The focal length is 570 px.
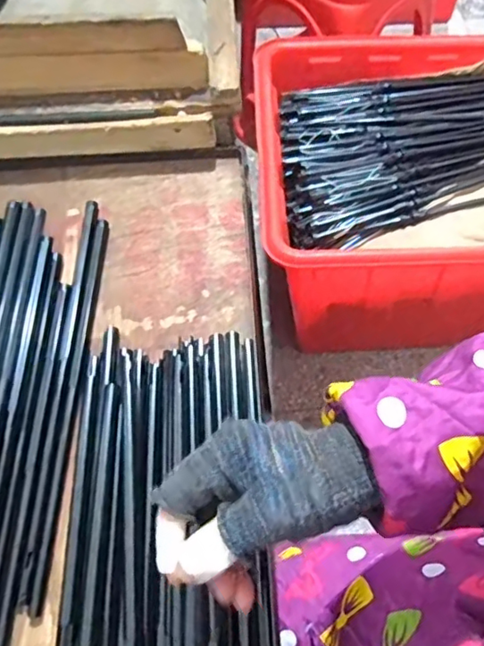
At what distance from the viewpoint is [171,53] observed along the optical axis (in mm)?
561

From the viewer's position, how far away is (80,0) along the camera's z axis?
67.7 cm

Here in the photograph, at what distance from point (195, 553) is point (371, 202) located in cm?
80.5

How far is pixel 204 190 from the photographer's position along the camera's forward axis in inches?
22.87

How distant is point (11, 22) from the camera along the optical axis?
54.3cm

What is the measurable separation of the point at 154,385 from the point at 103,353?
57mm

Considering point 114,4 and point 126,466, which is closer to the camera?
point 126,466

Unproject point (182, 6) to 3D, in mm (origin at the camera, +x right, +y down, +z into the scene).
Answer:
(-62, -352, 664)

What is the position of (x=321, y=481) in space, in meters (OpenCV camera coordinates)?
(0.041, 0.081, 0.289)

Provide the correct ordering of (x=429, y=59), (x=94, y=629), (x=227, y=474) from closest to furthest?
(x=227, y=474)
(x=94, y=629)
(x=429, y=59)

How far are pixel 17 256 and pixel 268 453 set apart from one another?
0.33 metres

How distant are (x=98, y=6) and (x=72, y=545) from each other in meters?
0.57

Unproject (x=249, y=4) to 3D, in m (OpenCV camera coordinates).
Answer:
(0.023, -0.694, 1.279)

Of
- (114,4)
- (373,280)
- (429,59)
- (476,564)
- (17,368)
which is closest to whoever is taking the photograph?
(476,564)

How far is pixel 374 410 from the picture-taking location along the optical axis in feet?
0.98

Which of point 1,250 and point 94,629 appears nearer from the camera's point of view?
point 94,629

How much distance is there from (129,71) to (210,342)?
0.28 metres

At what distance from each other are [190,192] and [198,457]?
1.104 feet

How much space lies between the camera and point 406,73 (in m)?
1.09

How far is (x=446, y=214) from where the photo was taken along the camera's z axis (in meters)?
0.96

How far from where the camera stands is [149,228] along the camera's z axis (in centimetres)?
56.0

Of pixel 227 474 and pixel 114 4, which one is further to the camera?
pixel 114 4

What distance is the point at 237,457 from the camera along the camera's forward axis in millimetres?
303
